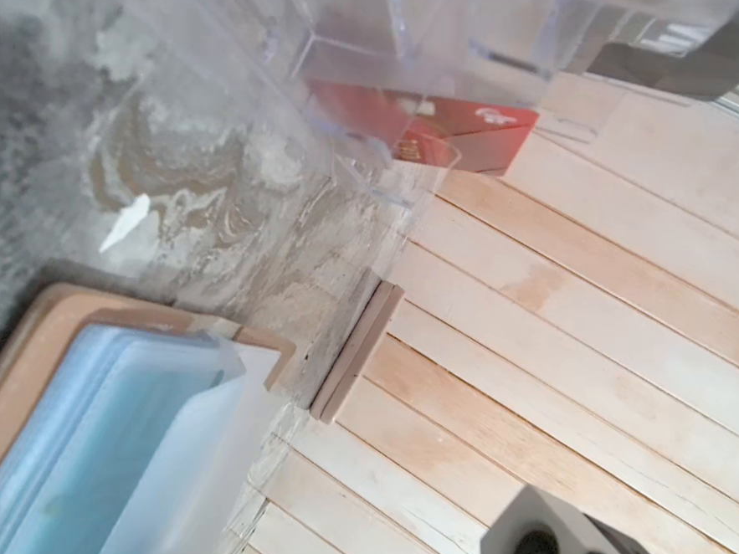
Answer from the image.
| camera depth of pixel <416, 508> (mm) | 789 |
| pixel <593, 405> camera distance (mm) | 773 |
| distance from pixel <593, 405> to pixel <89, 141> (mm) | 785 |
| deeper object, pixel <73, 88> vs pixel <609, 493> | pixel <609, 493> |
| pixel <640, 398> camera distance (mm) | 769 |
| camera-to-pixel <71, 363> distance (mm) | 92 |
| pixel <89, 141> range from camera (mm) | 78 |
| straight-line distance pixel <609, 493> to pixel <73, 88> (mm) | 827 |
